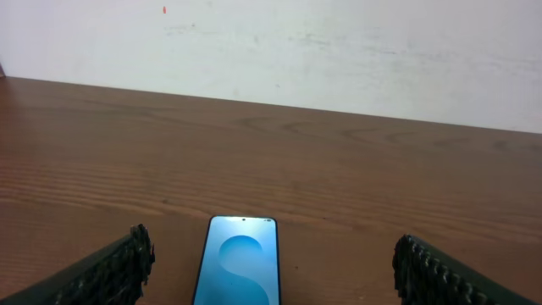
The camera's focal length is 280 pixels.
The up/down move of the end effector in its own frame that lines it up with the phone at column 238, row 276 is 138 millimetres down.
The lateral shift required before the jaws line up with the phone at column 238, row 276 is 31 millimetres to the left.
Depth-wise, along the approach, the phone at column 238, row 276 lies in front of the fingers by 104 millimetres.
